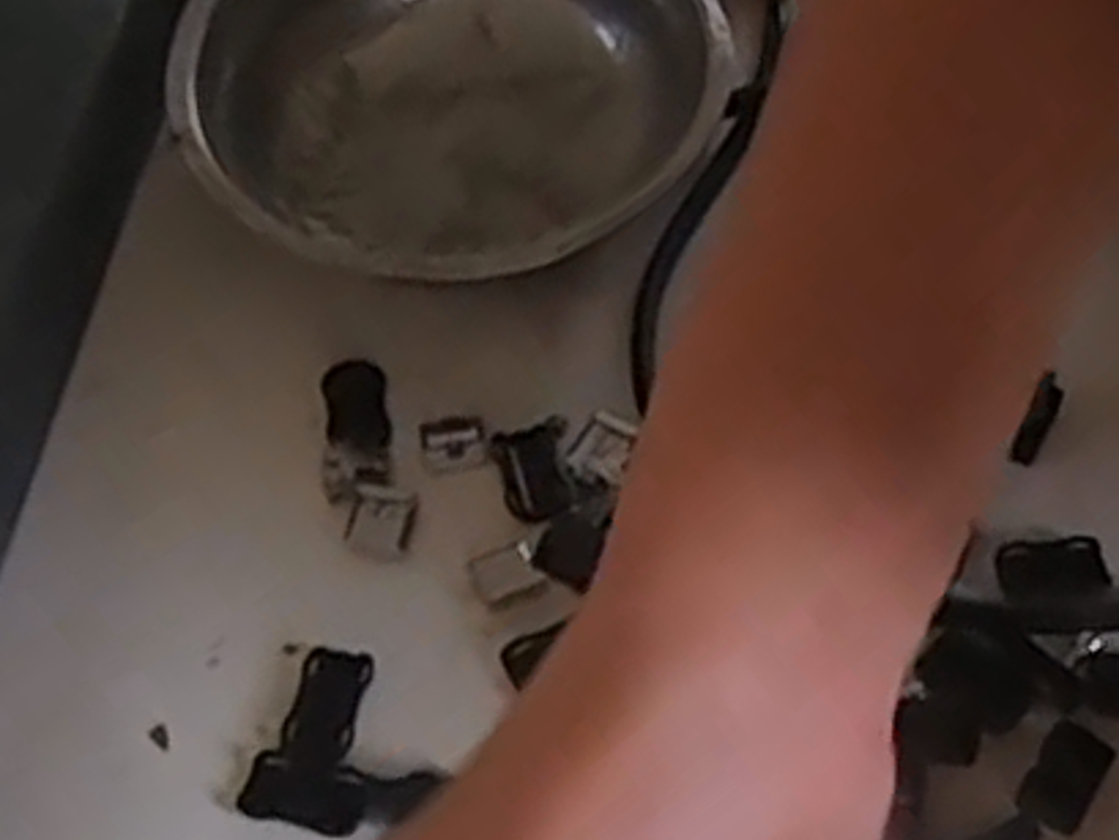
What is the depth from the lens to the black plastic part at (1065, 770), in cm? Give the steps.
Edge pixels: (1090, 729), (1040, 825)
Actual size across the line of sight ≈ 3.0 cm
Size in the image = sqrt((1090 - 1040)^2 + (825 - 729)^2) = 108 px
Focal length ≈ 1540 px
Depth = focal length * actual size / size in the image = 1540 * 3.0 / 108 = 42.8 cm
